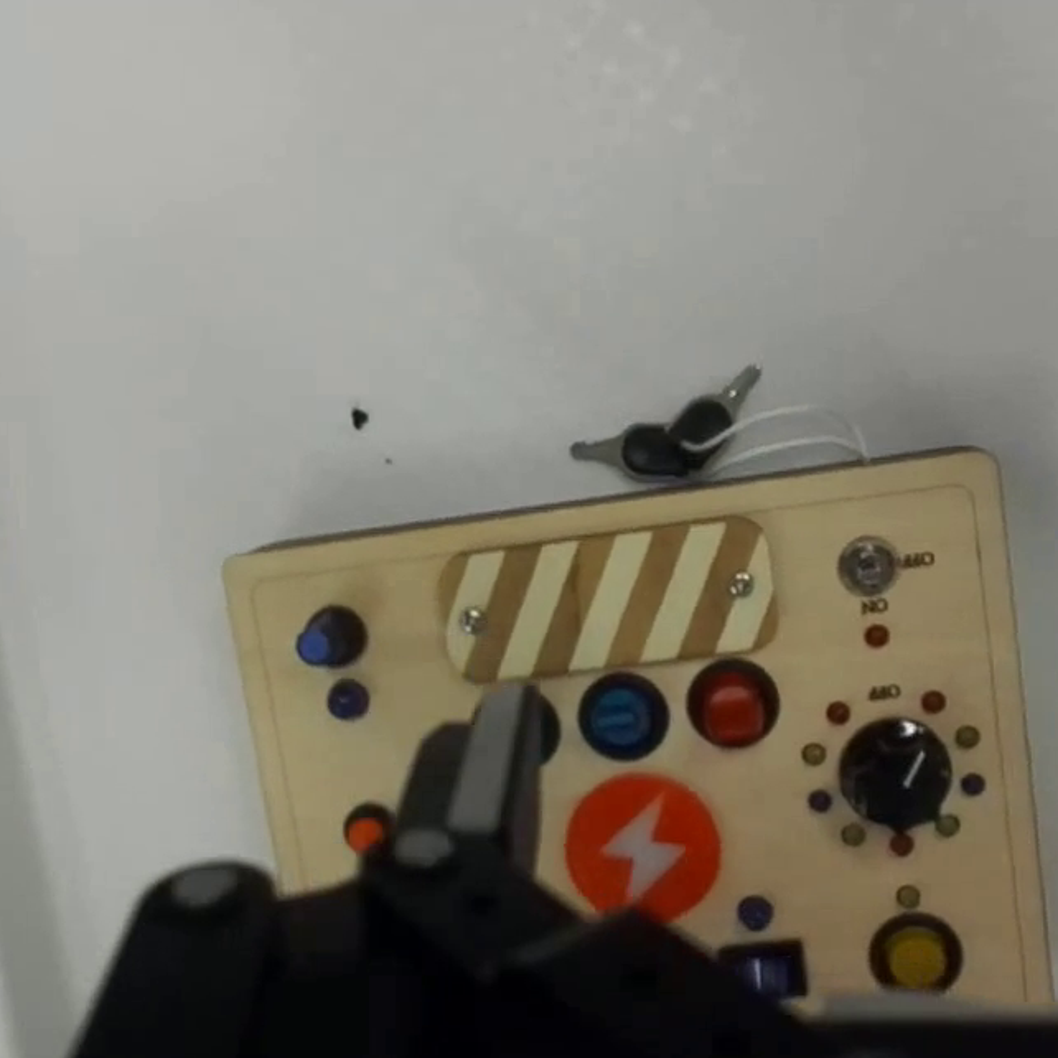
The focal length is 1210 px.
Input: Measure the straight-line distance from the yellow button located at [915, 950] to the black dial located at [892, 763]. In cm, please. Format: JSON
Output: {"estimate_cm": 5.2}
Input: Hey, how wide's the black dial located at [892, 763]? In cm, please. Format: JSON
Output: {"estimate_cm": 2.5}
